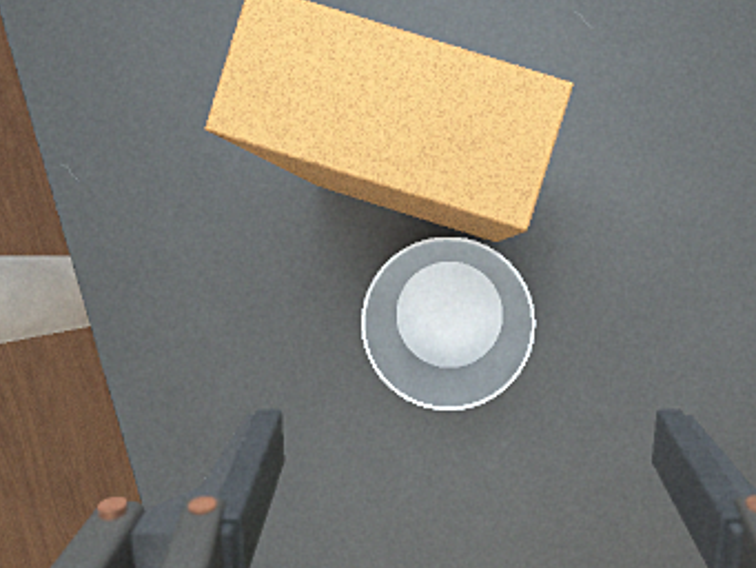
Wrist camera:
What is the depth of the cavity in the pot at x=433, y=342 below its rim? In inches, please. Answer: Approx. 3 inches
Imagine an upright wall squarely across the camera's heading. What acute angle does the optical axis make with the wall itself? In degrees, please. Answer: Approx. 6°
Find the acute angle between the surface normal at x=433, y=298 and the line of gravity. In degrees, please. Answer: Approx. 0°
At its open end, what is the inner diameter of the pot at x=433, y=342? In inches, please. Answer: Approx. 4 inches
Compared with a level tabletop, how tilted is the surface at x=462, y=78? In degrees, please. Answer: Approx. 0°
